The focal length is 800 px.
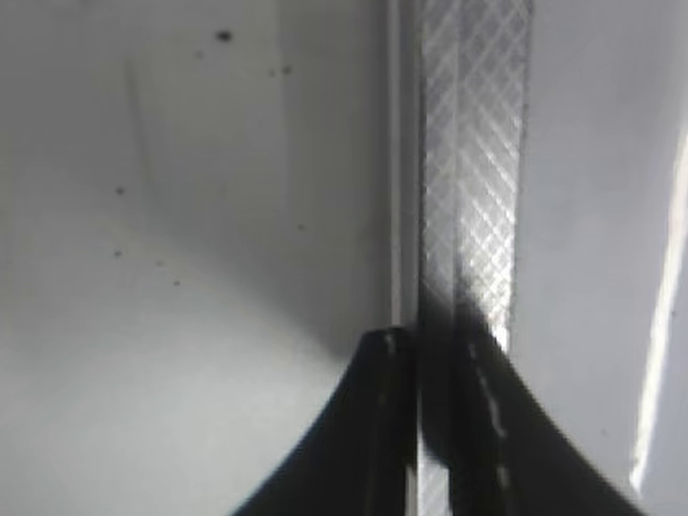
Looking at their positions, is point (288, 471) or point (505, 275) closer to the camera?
point (288, 471)

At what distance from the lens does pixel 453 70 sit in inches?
4.02

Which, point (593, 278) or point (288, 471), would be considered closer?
point (288, 471)

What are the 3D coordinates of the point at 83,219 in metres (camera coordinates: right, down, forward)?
(-0.035, -0.005, 0.111)

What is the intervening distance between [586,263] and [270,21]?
0.063 meters

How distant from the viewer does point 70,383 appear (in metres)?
0.123

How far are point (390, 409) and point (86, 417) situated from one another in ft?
0.177

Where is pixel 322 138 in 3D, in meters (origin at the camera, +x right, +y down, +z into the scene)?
(-0.003, -0.017, 0.111)

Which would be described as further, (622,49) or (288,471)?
(622,49)

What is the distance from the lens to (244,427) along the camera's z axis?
5.21 inches

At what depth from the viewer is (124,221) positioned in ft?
0.368

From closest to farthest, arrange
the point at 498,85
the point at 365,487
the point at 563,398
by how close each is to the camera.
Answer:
the point at 365,487 < the point at 498,85 < the point at 563,398

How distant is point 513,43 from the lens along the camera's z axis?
10.3 cm

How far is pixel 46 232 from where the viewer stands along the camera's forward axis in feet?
0.364

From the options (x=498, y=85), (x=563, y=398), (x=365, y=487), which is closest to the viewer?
(x=365, y=487)

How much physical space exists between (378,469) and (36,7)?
0.067 m

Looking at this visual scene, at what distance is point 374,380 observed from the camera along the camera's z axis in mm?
101

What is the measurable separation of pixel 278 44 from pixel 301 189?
21 mm

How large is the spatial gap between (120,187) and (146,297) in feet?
0.058

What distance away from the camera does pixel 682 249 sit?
0.128m

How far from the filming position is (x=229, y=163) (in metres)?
0.111

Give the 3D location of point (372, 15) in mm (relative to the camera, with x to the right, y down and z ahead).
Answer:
(4, -32, 104)
